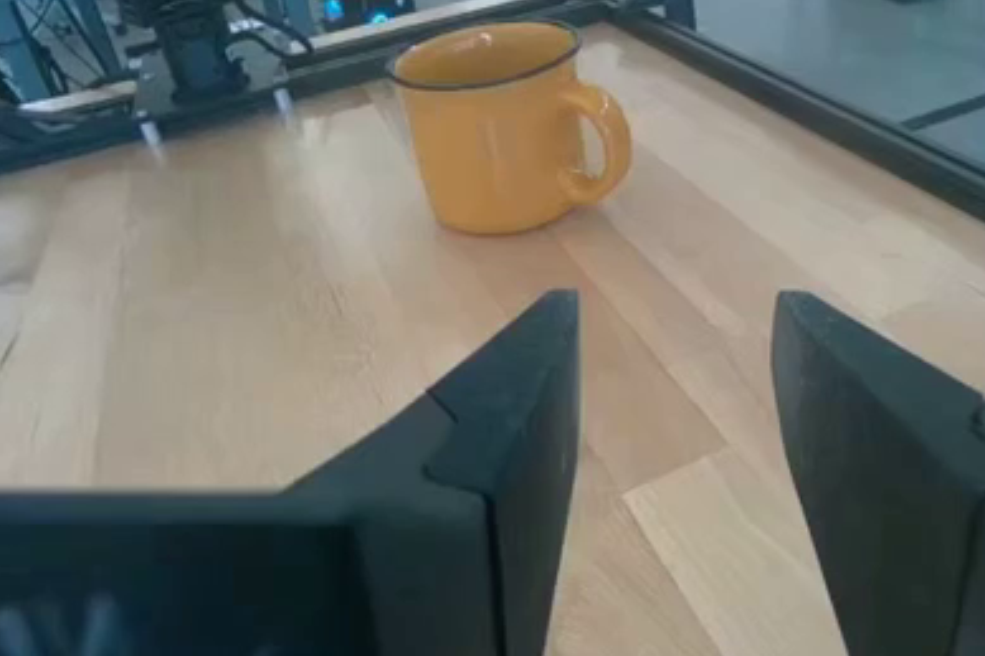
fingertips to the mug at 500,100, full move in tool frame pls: left: 60 mm; down: 40 mm; forward: 320 mm
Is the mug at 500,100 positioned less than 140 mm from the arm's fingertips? no
